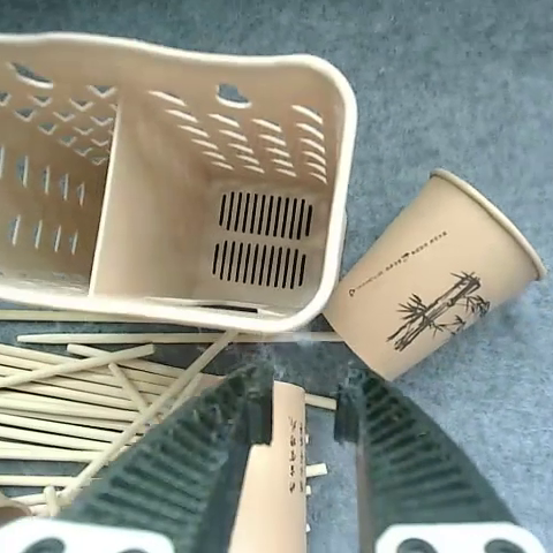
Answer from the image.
Please check if the paper cup near (449, 259)'s width goes beyond 3 cm. Reply YES or NO.

YES

Can you estimate how long the paper cup near (449, 259) is? Use centimeters. Just the number.

9.1

the basket or the stick near (145, 350) nearer to camera

basket

